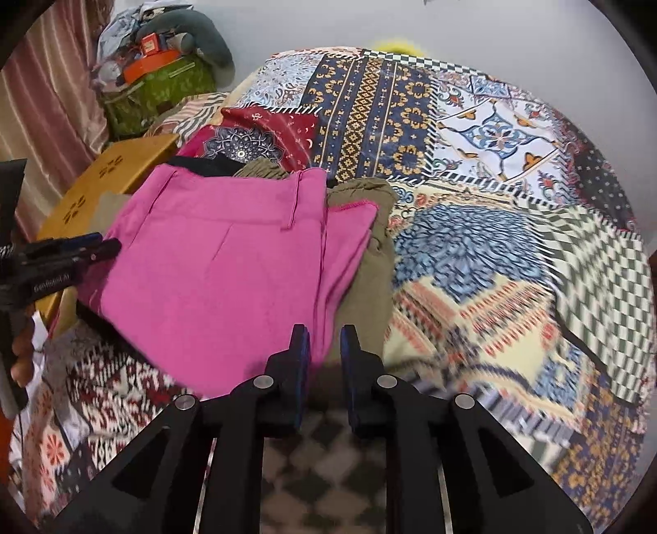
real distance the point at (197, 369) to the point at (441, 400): 12.2 cm.
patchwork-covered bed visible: True.
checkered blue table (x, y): Not in frame.
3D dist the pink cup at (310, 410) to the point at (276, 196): Pink cup not found.
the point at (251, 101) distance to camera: 32.4 cm.
